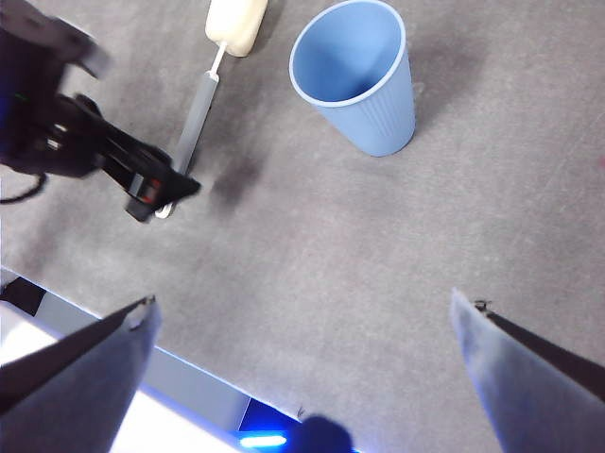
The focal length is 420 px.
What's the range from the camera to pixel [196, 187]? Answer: Approximately 40.3 centimetres
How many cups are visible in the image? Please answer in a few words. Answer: There is one cup.
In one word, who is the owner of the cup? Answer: Unknown
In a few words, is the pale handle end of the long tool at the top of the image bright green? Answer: No, it is cream-coloured.
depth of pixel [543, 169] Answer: Approximately 32.3 centimetres
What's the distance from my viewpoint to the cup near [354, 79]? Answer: Approximately 36.0 centimetres
